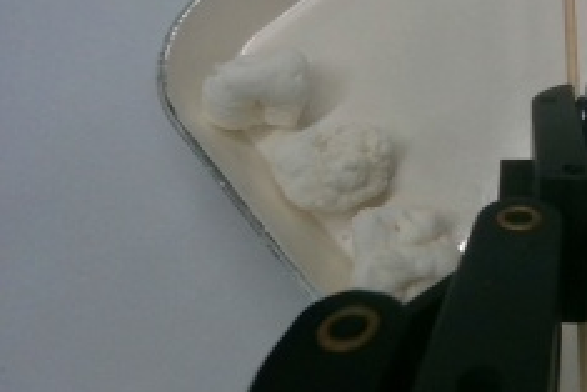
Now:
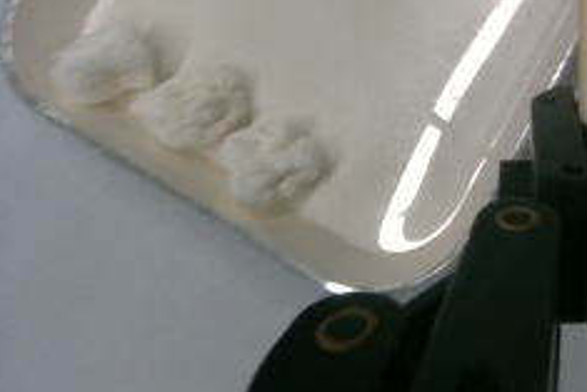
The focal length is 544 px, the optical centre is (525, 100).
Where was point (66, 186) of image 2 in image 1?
[154, 213]
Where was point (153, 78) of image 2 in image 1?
[297, 119]
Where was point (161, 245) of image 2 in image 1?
[232, 321]
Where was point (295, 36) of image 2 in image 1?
[464, 117]
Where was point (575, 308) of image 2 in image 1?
on the gripper
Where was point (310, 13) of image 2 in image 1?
[487, 97]
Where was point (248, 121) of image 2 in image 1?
[383, 198]
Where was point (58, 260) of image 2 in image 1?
[109, 302]
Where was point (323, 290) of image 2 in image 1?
out of view
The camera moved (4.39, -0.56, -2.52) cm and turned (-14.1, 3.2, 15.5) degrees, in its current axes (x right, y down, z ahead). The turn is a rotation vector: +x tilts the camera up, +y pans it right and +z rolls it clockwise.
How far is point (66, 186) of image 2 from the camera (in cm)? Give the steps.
Same point in image 1: (154, 213)
Lens distortion: small
Without the rotation = (154, 213) rotated by (14.1, -3.2, -15.5) degrees = (151, 179)
Parallax in x = 151 - 66 = 85 px
Pixels from centre = 151 - 525 = -374 px
Depth = (focal length * move right - pixels from centre * move ahead) / parallax = (544 * 4.39 - (-374) * (-2.52)) / 85 = (2388.16 - 942.48) / 85 = 1445.68 / 85 = 17.0 cm
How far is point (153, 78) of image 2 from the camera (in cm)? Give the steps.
Same point in image 1: (297, 119)
Lens distortion: small
Without the rotation = (297, 119) rotated by (14.1, -3.2, -15.5) degrees = (254, 51)
Parallax in x = 254 - 153 = 101 px
Pixels from centre = 254 - 525 = -271 px
Depth = (focal length * move right - pixels from centre * move ahead) / parallax = (544 * 4.39 - (-271) * (-2.52)) / 101 = (2388.16 - 682.92) / 101 = 1705.24 / 101 = 16.9 cm
